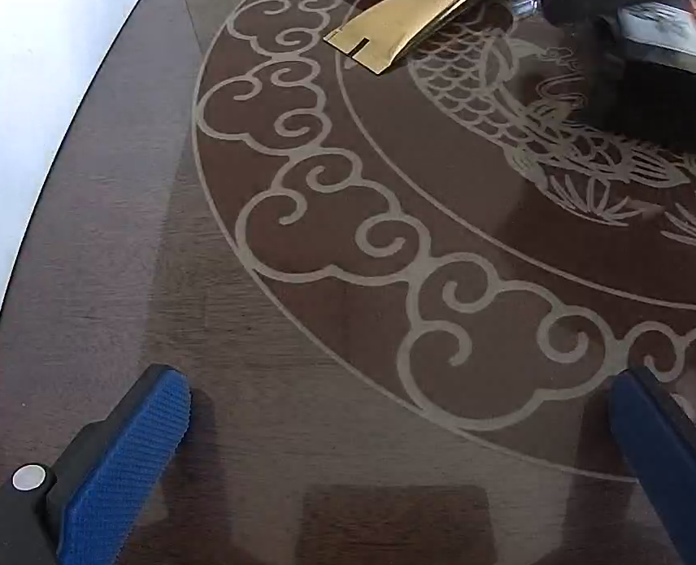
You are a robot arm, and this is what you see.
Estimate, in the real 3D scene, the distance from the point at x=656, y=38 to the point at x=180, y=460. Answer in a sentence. The distance from the point at x=656, y=38 to the point at x=180, y=460 is 19.0 centimetres.
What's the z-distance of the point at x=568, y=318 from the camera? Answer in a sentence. In camera coordinates, the point at x=568, y=318 has a depth of 12.4 centimetres.
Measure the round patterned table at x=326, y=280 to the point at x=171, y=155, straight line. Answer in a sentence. Between the round patterned table at x=326, y=280 and the point at x=171, y=155, the distance is 7.6 centimetres.
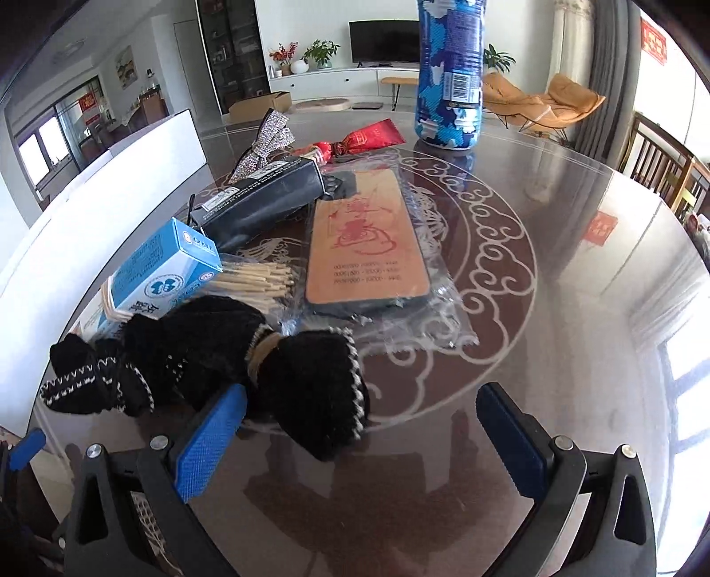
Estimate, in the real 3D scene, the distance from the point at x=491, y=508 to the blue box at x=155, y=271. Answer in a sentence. The distance from the point at x=491, y=508 to the blue box at x=155, y=271 is 19.6 centimetres.
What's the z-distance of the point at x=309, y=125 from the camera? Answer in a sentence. In camera coordinates, the point at x=309, y=125 has a depth of 38.5 centimetres.
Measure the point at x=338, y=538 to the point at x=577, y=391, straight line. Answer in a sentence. Between the point at x=338, y=538 and the point at x=577, y=391, the distance is 15.2 centimetres.
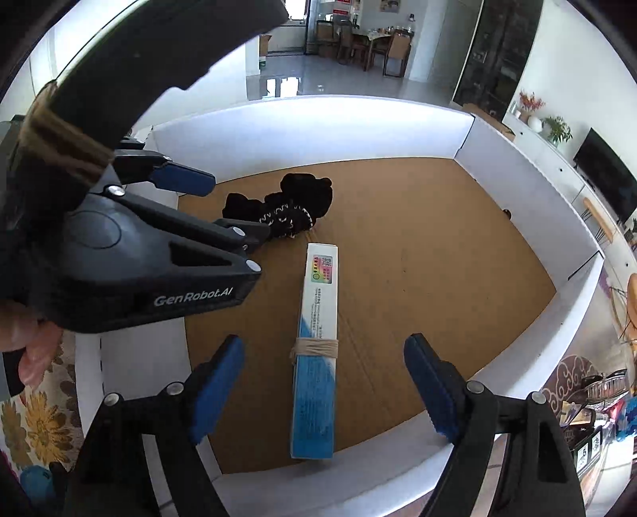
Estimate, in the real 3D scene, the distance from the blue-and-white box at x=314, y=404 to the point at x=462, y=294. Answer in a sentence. The distance from the blue-and-white box at x=314, y=404 to the point at x=462, y=294 is 16.8 centimetres.
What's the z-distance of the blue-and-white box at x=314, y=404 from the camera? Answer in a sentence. In camera coordinates, the blue-and-white box at x=314, y=404 has a depth of 10.9 centimetres.
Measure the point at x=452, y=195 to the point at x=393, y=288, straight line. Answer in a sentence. Between the point at x=452, y=195 and the point at x=393, y=288, the distance is 18.4 centimetres.
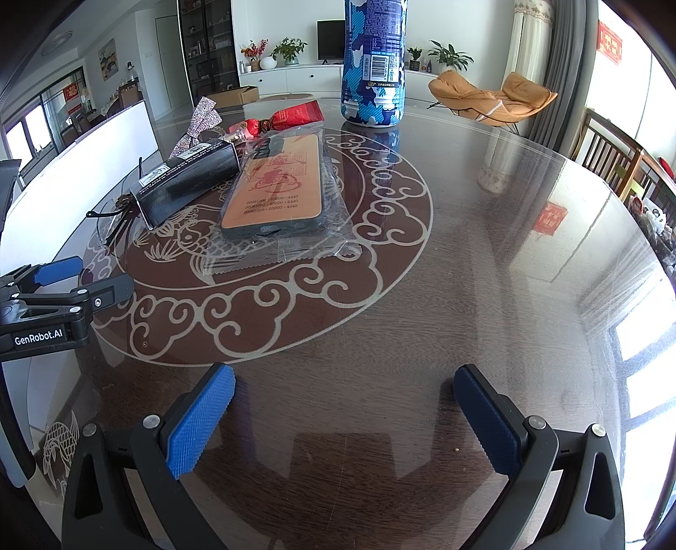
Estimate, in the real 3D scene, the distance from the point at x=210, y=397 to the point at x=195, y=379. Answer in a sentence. The distance from the point at x=210, y=397 to the point at x=195, y=379 is 3.7 centimetres.
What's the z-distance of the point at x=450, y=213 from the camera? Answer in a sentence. In camera coordinates, the point at x=450, y=213 has a depth of 19.7 centimetres.
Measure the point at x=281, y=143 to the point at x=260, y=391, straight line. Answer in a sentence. Between the point at x=281, y=143 and the point at x=260, y=391, the distance is 25.0 centimetres.
